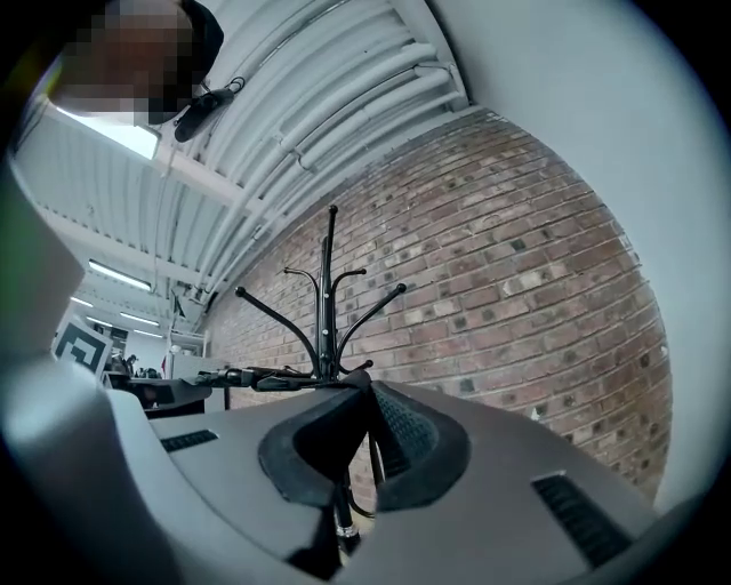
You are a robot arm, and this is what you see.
How far would I have to move to get from point (401,326) to point (380,195) in a straight line?
A. 39 centimeters B. 65 centimeters
Answer: B. 65 centimeters
Figure out whether point (251,169) or point (380,195) is nearer the camera.
A. point (251,169) B. point (380,195)
Answer: B. point (380,195)
Which is closer to the camera if you compare point (262,206) and point (401,326)?
A. point (401,326) B. point (262,206)
Answer: A. point (401,326)
Estimate how far from the lens point (524,309) is.
A. 120 centimeters B. 37 centimeters C. 67 centimeters
Answer: B. 37 centimeters
Please compare point (321,138) and point (214,360) and say which is nearer to the camera.
A. point (214,360) B. point (321,138)
Answer: B. point (321,138)
Let me check the distance from point (524,309) to point (262,206).
A. 109 centimeters B. 229 centimeters C. 158 centimeters
Answer: C. 158 centimeters
